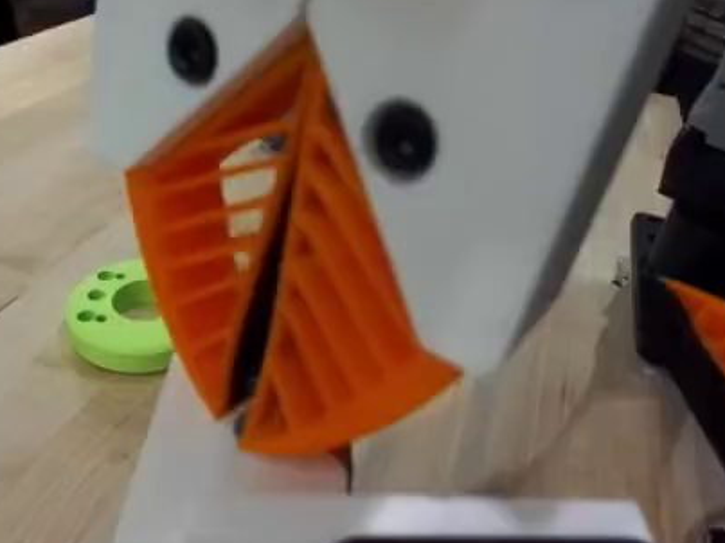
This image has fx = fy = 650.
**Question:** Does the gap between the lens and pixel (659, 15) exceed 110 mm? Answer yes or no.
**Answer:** No.

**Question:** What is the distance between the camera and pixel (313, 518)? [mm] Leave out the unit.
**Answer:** 98

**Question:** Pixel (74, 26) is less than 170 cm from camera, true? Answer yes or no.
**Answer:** Yes.

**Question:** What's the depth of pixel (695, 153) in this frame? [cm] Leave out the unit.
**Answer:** 43.1

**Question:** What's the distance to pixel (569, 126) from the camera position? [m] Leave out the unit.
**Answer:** 0.089

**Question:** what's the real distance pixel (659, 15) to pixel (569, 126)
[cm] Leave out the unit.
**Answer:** 1.7

